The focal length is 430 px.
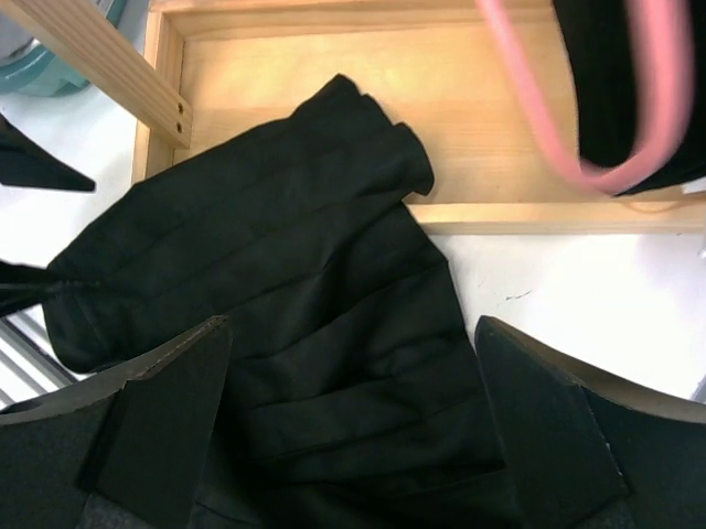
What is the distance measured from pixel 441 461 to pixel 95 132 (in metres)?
0.50

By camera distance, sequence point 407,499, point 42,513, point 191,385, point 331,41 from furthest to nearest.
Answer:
point 331,41
point 407,499
point 191,385
point 42,513

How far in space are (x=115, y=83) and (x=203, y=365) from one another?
0.32m

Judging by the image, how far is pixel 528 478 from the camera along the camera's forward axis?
10.5 centimetres

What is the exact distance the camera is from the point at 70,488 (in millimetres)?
66

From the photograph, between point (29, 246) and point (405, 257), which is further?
point (29, 246)

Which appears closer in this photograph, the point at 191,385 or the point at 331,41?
the point at 191,385

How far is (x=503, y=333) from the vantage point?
12.3cm

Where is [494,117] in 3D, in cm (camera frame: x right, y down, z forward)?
(13.7, -15.2, 43.0)

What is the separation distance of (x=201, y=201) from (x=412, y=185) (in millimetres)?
189

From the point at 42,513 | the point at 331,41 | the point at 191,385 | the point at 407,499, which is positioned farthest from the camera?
the point at 331,41

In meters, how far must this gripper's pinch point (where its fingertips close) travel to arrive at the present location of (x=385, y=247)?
0.23

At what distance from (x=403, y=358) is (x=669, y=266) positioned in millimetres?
262

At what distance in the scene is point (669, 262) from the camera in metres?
0.40

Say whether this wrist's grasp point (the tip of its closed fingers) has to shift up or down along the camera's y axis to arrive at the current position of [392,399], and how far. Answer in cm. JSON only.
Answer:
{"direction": "down", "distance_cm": 9.7}

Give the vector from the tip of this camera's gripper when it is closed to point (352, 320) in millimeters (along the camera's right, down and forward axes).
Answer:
(-3, 25, 226)

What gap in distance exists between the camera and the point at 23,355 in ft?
1.49

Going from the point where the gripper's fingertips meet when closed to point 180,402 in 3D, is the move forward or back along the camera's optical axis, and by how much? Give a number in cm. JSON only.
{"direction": "back", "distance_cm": 4.3}

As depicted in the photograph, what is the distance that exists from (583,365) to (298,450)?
1.068 ft

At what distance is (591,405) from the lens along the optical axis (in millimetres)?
76

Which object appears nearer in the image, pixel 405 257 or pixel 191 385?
pixel 191 385

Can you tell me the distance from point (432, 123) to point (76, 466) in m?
0.43

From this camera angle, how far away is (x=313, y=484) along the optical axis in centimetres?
37.5

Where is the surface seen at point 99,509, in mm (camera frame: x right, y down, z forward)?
(-45, 42, 74)

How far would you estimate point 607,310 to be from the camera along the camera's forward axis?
39.8cm

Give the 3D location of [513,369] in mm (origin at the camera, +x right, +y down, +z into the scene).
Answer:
(41, 27, 114)

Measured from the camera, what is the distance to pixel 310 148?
394mm
